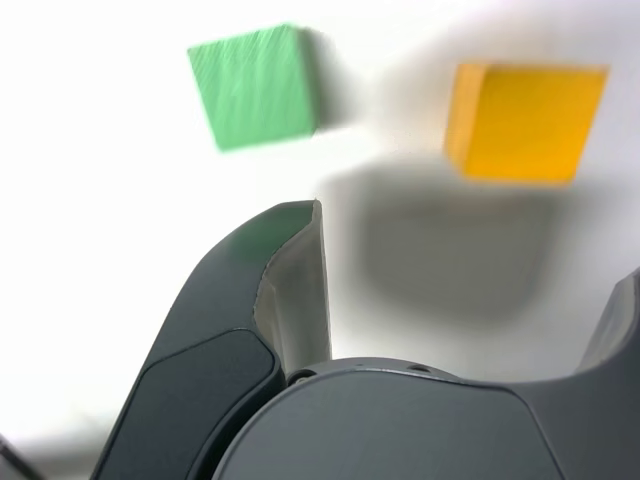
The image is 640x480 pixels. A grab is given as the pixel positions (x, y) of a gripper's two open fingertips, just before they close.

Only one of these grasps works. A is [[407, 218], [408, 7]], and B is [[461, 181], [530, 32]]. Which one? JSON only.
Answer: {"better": "B", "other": "slips"}

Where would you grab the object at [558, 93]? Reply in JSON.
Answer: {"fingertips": [[484, 188], [521, 25]]}

